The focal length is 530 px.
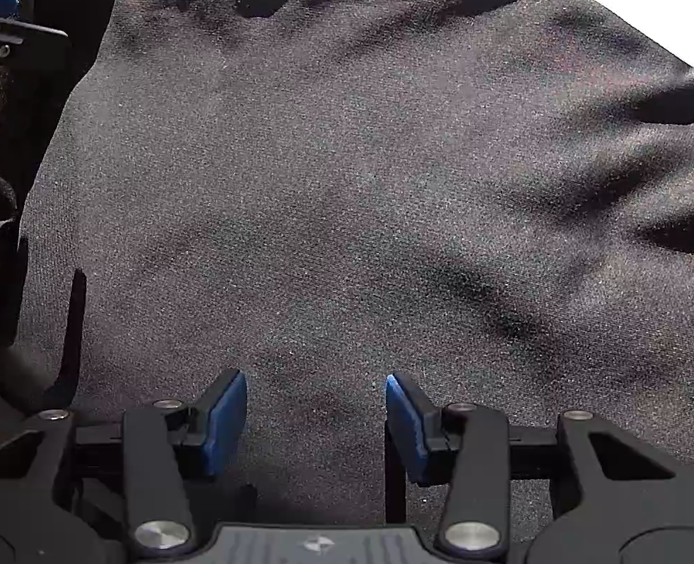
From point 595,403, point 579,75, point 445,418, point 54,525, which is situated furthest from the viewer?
point 579,75

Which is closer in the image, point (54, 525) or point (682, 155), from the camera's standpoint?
point (54, 525)

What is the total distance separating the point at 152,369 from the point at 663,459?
0.18 metres

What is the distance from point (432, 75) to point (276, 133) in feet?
0.23

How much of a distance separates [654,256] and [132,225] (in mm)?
210

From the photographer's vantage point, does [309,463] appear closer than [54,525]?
No

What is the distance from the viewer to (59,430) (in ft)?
0.26

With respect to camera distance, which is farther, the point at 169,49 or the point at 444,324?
the point at 169,49

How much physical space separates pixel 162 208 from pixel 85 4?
15.9cm

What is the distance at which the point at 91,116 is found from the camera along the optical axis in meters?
0.24

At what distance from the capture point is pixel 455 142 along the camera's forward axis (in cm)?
19.2

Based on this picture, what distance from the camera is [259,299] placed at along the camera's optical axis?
19.5 centimetres

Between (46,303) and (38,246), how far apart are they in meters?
0.03

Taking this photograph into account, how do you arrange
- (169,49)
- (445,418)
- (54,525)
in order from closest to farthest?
(54,525)
(445,418)
(169,49)

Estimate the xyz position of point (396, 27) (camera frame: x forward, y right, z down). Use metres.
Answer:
(0.212, 0.022, -0.111)

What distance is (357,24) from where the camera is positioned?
0.710 ft

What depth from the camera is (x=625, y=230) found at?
16.7 cm

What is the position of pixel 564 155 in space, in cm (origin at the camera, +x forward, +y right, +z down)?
(17.9, 8.1, -4.6)

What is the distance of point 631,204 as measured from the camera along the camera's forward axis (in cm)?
16.8

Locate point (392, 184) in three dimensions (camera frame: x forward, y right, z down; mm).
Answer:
(193, 17, -36)

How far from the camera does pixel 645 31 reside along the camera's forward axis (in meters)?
0.19

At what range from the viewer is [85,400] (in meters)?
0.20

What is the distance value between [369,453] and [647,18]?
8.78 inches
